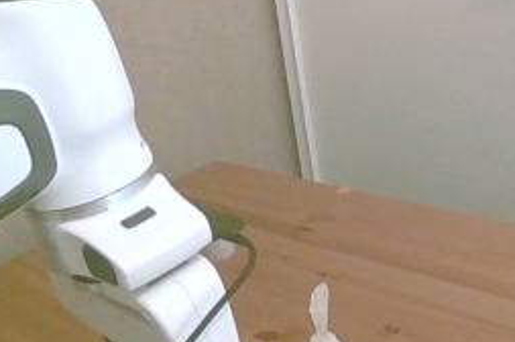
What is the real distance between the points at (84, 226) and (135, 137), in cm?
6.4
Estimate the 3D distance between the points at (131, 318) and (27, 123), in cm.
15.5
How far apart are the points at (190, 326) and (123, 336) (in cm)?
9.4
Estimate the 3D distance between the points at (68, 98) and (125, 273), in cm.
10.7
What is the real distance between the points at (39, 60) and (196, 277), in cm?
15.9
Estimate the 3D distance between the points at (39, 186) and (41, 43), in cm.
8.2
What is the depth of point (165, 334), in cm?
47.3
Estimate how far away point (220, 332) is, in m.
0.49
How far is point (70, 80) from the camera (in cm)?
47.4
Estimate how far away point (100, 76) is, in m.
0.49
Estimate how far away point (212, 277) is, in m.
0.49
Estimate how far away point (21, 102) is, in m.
0.45
